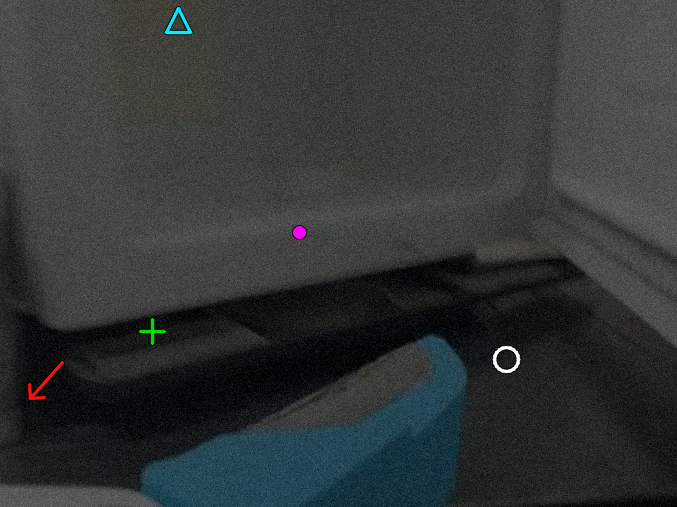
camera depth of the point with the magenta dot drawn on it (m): 0.37
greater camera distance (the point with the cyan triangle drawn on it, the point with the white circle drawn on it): point with the cyan triangle drawn on it
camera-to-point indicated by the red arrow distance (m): 0.32
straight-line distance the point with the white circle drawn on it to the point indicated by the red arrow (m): 0.23
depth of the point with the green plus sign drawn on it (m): 0.34
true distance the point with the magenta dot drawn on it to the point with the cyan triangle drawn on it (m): 0.31
